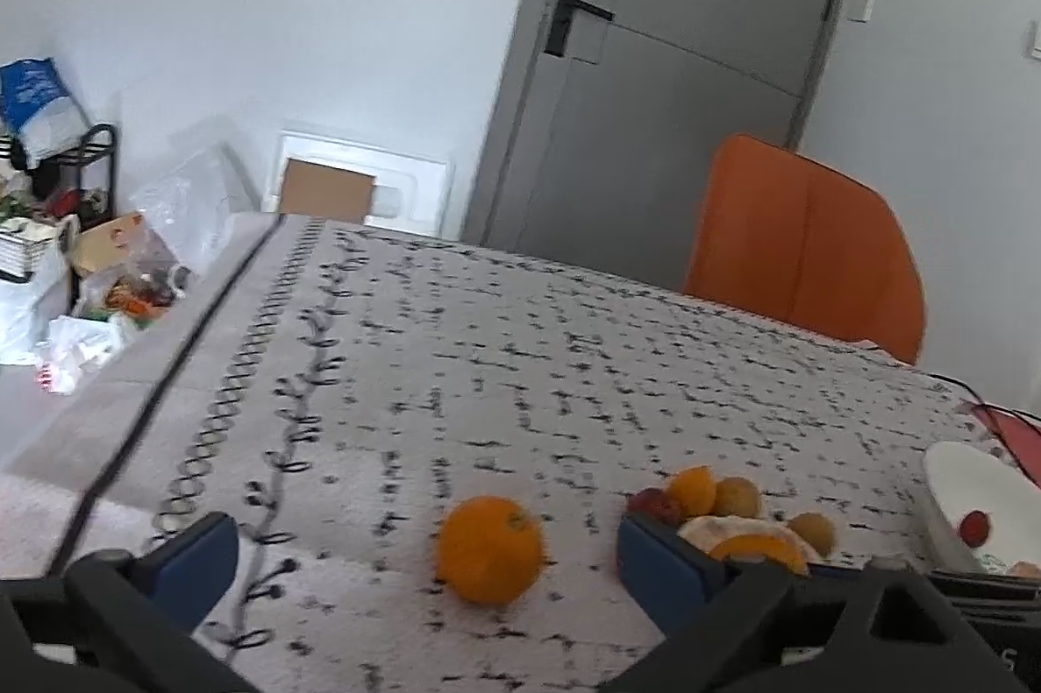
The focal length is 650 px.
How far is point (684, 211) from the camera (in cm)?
173.7
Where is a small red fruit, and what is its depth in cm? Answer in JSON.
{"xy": [975, 526], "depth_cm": 29.7}
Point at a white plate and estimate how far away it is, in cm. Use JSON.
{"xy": [966, 478], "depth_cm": 33.7}
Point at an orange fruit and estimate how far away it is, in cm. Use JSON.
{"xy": [488, 538], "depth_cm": 21.0}
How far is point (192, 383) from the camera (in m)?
0.29
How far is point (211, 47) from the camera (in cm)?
150.3
